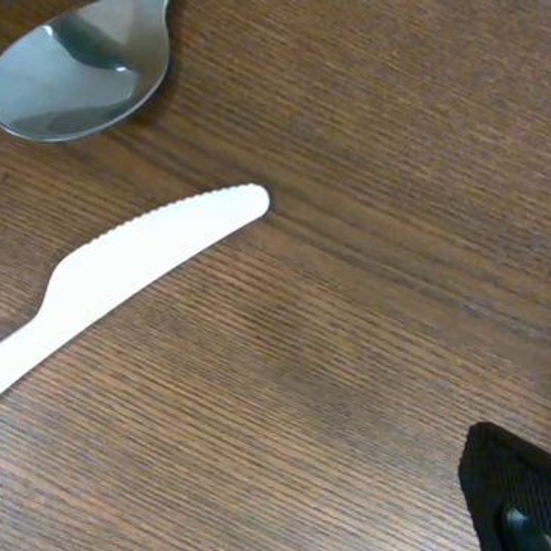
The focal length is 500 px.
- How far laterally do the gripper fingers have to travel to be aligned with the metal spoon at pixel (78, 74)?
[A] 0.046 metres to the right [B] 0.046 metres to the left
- B
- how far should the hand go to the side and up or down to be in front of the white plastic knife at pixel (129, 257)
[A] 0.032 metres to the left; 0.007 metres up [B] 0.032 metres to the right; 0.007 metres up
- A
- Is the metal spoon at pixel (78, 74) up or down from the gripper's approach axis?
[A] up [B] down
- A
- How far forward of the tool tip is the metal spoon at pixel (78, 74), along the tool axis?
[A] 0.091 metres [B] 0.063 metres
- A
